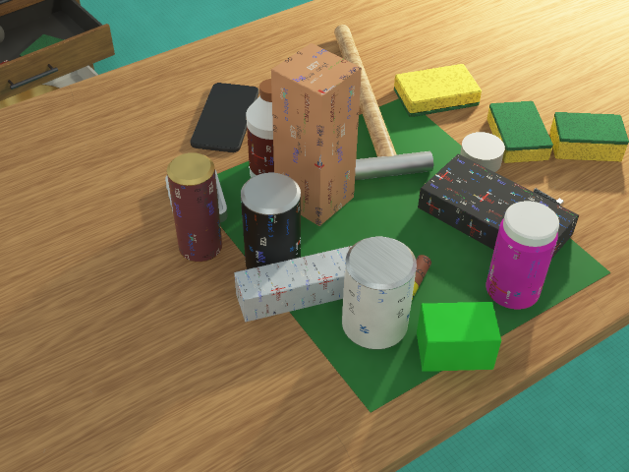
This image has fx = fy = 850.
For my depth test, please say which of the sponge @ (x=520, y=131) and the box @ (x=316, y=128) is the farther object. Looks like the sponge.
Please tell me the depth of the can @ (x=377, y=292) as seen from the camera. Somewhere near 863mm.
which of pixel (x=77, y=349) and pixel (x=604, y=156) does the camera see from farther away Pixel (x=604, y=156) lies farther out.
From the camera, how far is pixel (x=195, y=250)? Its depth is about 1005mm.
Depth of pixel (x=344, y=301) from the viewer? Its depth is about 918mm.
